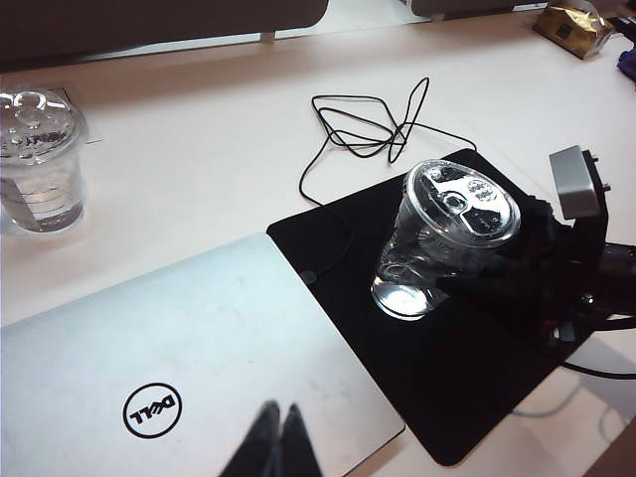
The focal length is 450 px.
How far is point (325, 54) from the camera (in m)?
0.76
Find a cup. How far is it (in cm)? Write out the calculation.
Position in the image: (455, 216)
Endpoints: (393, 229), (486, 260)
Apparent span = sqrt((486 - 393)^2 + (260 - 229)^2) = 98 px
Physical span ≈ 7.9 cm
Depth = focal length * physical span / apparent span = 450 * 7.9 / 98 = 36.3 cm
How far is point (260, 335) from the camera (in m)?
0.39
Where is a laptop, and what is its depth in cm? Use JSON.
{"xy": [146, 377], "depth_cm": 34.8}
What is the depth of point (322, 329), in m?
0.41
